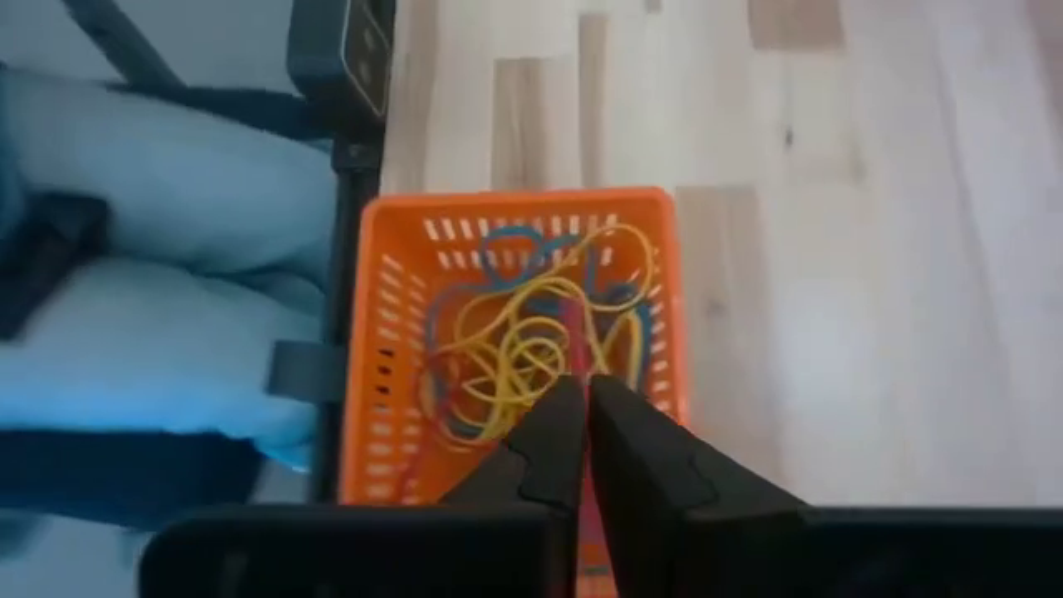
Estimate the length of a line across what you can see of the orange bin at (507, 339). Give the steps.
True size ≈ 11.3 cm
Opposite edges: (351, 351), (685, 340)
Size in the image = √((685 - 351)² + (351 - 340)²) = 334 px
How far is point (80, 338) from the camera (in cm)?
36.4
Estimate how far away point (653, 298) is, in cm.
19.9
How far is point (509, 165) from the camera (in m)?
0.261
